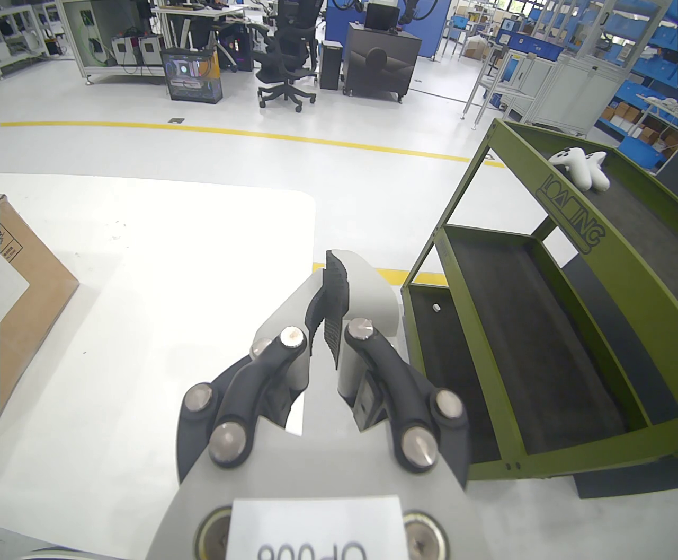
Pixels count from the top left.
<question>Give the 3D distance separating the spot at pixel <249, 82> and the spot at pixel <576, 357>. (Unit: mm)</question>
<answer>3440</answer>
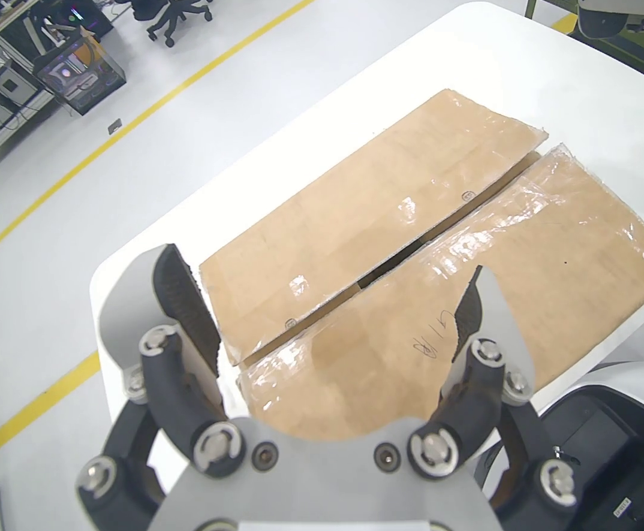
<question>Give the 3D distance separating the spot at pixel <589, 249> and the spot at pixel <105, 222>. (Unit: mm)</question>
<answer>2054</answer>
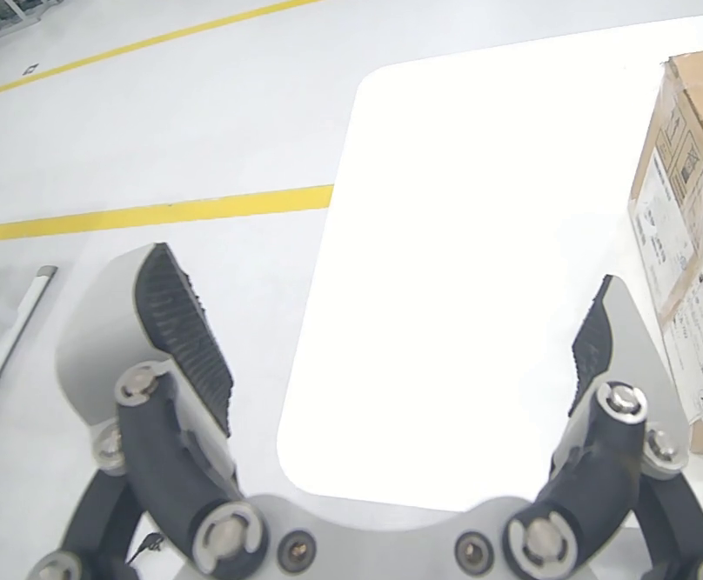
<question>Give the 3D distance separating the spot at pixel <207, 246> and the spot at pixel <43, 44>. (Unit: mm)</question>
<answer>2605</answer>
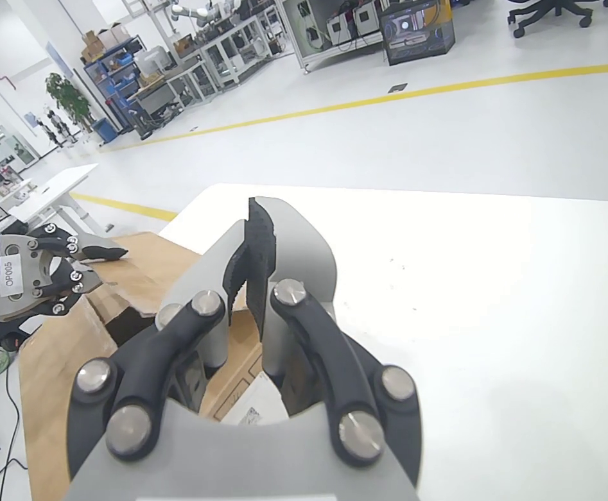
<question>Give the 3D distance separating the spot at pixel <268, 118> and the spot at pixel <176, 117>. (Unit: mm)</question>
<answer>2769</answer>
